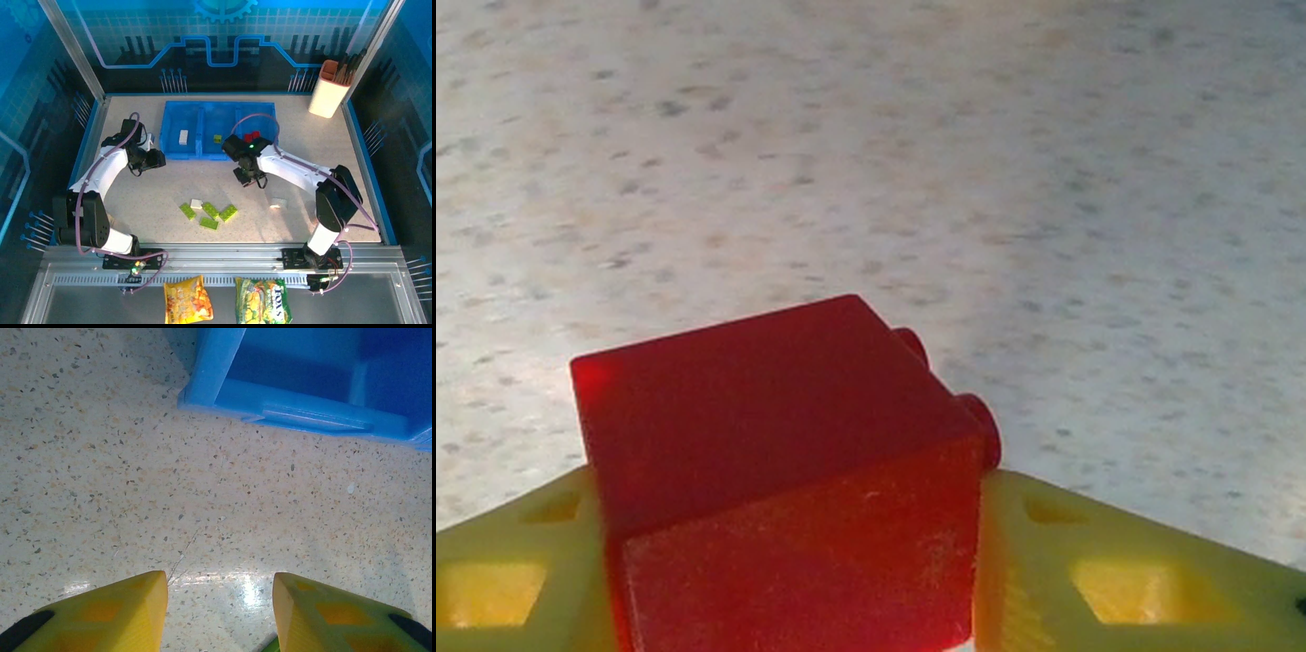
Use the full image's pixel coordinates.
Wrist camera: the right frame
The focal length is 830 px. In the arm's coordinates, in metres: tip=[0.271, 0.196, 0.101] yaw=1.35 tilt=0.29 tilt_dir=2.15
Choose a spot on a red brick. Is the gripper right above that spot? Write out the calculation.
Red brick: pixel (773, 518)
Where the gripper would land: (806, 515)
Error right in the picture ~ -0.005 m
Error up in the picture ~ 0.010 m
Picture right, in the arm's axes = (cos(yaw), sin(yaw)) = (cos(1.35), sin(1.35)) = (0.219, 0.976)
Picture up, in the arm's axes = (-sin(yaw), cos(yaw)) = (-0.976, 0.219)
Move = error right * picture right + error up * picture up = -0.005 * (0.219, 0.976) + 0.010 * (-0.976, 0.219) = (-0.011, -0.003) m
Target = tip + move = (0.271, 0.196) + (-0.011, -0.003) = (0.260, 0.193) m
Distance to move = sqrt((-0.011)**2 + (-0.003)**2) = 0.011 m
Lined up (within 0.02 m)? 0.011 < 0.02, so yes
